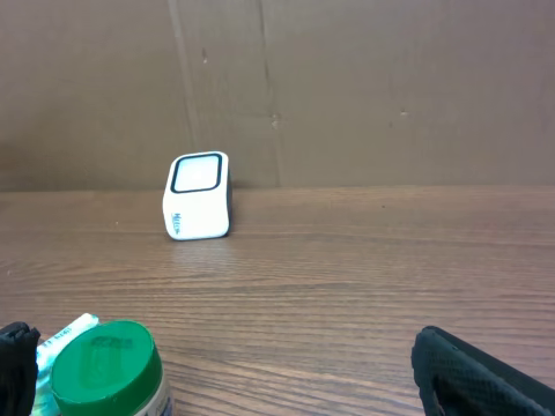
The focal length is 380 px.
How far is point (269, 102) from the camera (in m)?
0.593
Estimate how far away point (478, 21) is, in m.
0.466
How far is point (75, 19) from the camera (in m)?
0.639
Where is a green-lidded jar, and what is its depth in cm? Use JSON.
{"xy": [108, 380], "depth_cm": 22.0}
